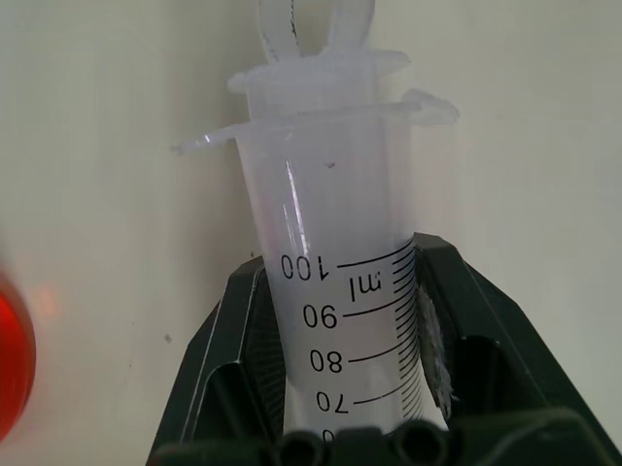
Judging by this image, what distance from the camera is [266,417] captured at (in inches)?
2.60

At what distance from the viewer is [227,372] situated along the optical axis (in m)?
0.062

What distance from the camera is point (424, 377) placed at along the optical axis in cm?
8.8

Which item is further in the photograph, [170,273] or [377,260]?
[170,273]

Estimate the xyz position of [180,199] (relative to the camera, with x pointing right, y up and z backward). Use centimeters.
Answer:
(-3.8, 1.0, -11.5)

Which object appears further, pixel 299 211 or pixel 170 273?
pixel 170 273

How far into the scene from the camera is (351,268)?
73mm

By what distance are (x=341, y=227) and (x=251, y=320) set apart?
0.077ft

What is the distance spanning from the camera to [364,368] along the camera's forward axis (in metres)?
0.078

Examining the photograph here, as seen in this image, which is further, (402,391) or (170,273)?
(170,273)

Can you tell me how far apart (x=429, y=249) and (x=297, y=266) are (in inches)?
1.08

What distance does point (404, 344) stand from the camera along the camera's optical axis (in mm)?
80

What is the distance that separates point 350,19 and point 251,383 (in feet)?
0.229

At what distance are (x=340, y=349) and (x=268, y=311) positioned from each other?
0.054ft

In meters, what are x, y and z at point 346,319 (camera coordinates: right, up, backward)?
(0.008, -0.017, -0.075)

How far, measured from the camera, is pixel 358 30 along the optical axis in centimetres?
7.5

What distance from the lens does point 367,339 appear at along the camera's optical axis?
0.250 ft

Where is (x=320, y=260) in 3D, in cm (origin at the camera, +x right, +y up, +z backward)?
(0.3, -0.5, -7.3)

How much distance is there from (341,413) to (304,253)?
0.117 feet

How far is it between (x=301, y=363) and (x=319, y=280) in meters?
0.020

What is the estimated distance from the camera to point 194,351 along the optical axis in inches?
2.55
